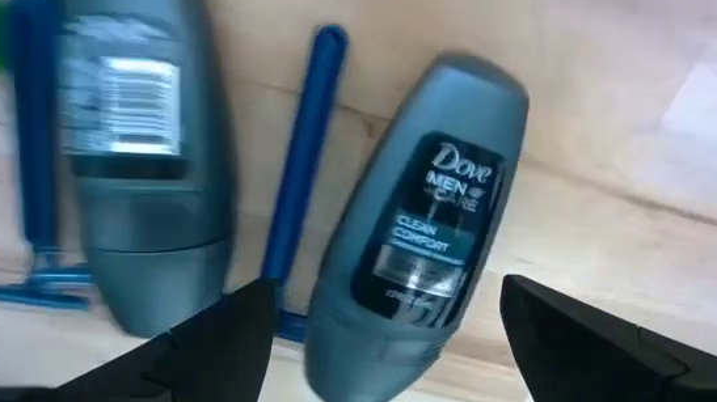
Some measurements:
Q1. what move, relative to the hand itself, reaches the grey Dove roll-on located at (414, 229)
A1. Right: 0.005 m, then up: 0.015 m, then forward: 0.011 m.

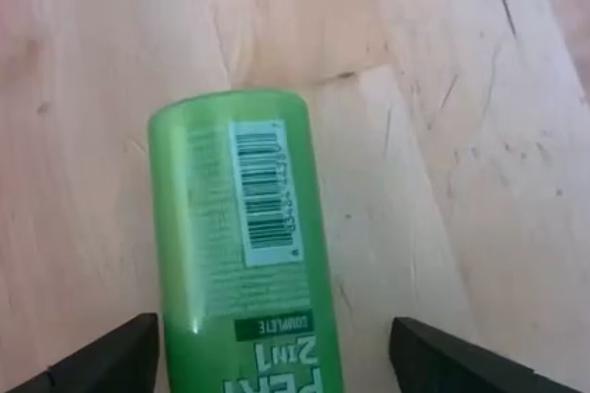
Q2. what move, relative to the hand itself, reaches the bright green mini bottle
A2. Left: 0.008 m, then up: 0.022 m, then back: 0.011 m.

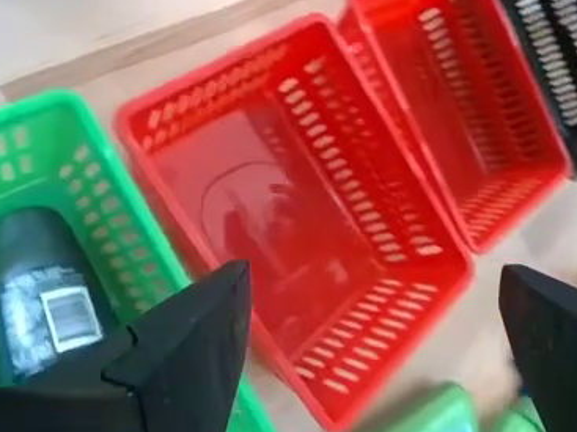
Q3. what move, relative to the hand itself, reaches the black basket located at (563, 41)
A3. Right: 0.170 m, then up: 0.033 m, then forward: 0.317 m.

